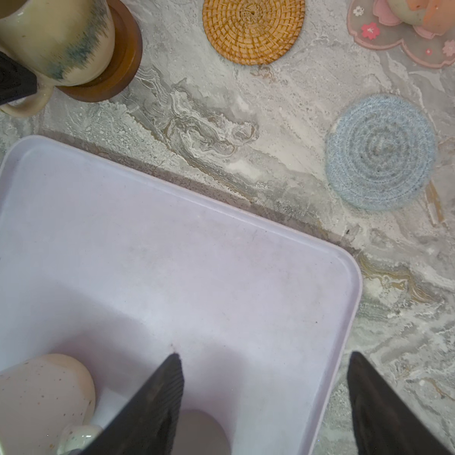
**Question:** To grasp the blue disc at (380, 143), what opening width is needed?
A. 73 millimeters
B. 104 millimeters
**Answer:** B

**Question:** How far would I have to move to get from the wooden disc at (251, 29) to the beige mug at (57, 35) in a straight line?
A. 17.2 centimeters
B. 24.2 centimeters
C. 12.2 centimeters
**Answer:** A

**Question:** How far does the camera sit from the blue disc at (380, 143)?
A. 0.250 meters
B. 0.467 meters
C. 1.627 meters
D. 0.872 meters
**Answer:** A

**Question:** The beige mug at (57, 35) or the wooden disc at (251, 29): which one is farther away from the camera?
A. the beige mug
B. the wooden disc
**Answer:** B

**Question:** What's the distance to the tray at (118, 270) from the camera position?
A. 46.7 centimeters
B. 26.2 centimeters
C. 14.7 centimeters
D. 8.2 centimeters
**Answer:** B

